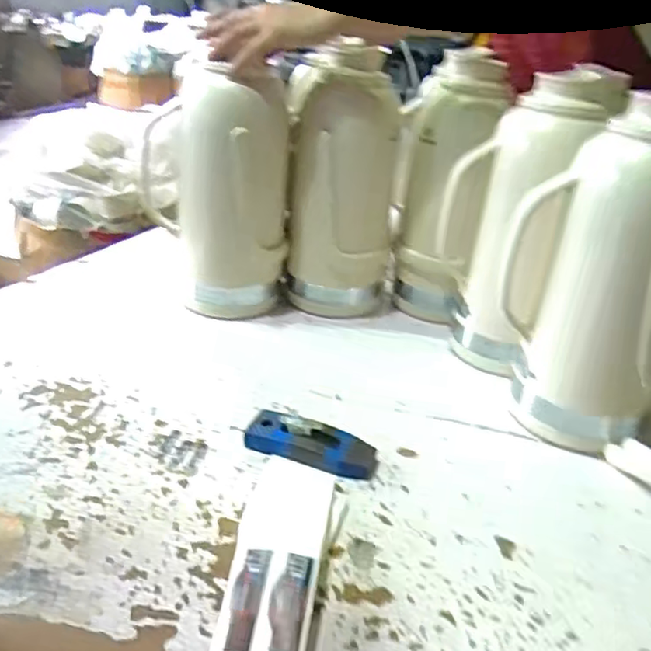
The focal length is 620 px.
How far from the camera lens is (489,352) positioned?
860mm

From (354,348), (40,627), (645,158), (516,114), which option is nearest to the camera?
(40,627)

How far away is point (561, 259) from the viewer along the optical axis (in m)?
0.658

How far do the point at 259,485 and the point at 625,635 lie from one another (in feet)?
1.103

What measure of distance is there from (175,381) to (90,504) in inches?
8.51

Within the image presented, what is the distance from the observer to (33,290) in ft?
2.931

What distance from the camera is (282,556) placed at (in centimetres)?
49.7

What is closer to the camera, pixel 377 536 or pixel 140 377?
pixel 377 536

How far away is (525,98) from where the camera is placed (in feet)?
2.427

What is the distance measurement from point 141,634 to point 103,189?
1338mm

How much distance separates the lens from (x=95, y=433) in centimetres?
65.2

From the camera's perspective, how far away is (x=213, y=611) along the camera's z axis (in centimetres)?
47.8

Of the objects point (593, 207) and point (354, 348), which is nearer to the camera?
point (593, 207)

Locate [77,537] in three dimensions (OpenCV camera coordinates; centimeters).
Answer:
(-21.3, 18.3, 53.0)

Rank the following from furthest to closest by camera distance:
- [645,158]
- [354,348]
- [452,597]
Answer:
[354,348], [645,158], [452,597]

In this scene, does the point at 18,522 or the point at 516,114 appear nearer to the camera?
the point at 18,522

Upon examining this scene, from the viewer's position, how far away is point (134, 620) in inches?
18.23

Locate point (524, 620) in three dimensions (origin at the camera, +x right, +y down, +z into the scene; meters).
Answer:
(0.160, 0.237, 0.496)

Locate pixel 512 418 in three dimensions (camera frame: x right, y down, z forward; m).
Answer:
(0.224, 0.111, 0.740)

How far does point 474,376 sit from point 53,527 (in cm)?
53.0

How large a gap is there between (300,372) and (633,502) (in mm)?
407

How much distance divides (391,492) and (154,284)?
53.8 cm

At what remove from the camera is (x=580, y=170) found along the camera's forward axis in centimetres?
62.7
